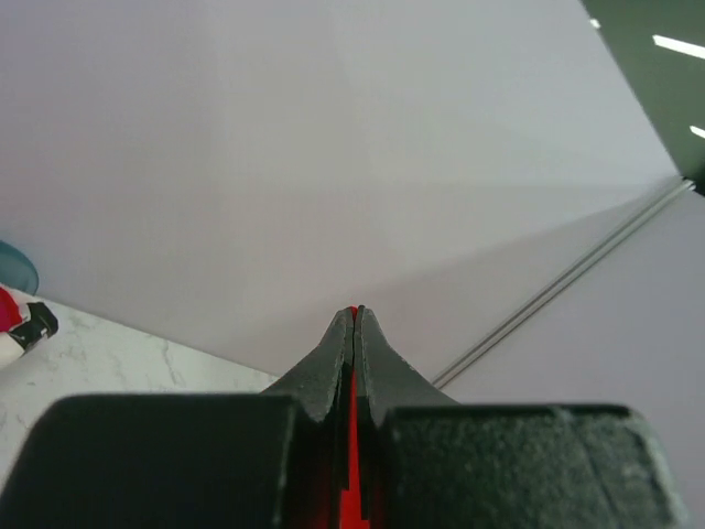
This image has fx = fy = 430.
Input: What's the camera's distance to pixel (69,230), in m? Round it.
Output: 0.69m.
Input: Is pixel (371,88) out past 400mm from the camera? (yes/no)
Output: Yes.
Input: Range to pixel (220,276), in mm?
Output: 809mm.
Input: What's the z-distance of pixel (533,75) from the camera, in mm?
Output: 712mm.
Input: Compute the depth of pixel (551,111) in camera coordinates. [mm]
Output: 762mm.
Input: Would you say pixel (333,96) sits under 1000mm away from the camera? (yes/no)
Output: Yes.
